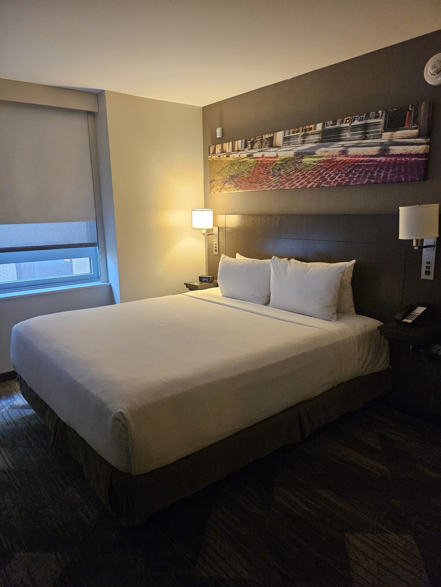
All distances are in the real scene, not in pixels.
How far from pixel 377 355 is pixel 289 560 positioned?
1597 mm

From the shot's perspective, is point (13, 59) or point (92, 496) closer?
point (92, 496)

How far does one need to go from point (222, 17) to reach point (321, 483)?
264cm

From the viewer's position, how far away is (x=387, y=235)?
2.83 m

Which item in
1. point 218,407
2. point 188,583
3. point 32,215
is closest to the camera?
point 188,583

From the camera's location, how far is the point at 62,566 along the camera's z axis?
1.66m

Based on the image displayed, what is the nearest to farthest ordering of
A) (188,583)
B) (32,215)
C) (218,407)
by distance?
(188,583), (218,407), (32,215)

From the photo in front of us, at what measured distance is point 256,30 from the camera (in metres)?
2.40

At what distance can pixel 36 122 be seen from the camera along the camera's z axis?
3.55 metres

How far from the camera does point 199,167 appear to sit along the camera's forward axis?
14.7ft

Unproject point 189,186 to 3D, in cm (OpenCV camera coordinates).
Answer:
(-34, -119, 442)

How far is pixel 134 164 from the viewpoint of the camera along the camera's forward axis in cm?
394

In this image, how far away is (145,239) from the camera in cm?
414

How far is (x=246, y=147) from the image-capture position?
12.7 ft

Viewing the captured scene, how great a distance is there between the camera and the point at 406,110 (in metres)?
2.65

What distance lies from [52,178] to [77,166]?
0.27 m

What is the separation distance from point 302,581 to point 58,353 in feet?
5.42

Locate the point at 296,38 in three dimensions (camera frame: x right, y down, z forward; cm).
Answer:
(49, -163, 253)

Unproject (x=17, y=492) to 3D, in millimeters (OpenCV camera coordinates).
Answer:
(-1080, 1060, 2111)

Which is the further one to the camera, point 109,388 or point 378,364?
point 378,364

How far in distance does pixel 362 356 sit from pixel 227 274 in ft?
4.72

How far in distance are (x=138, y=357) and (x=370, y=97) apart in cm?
245
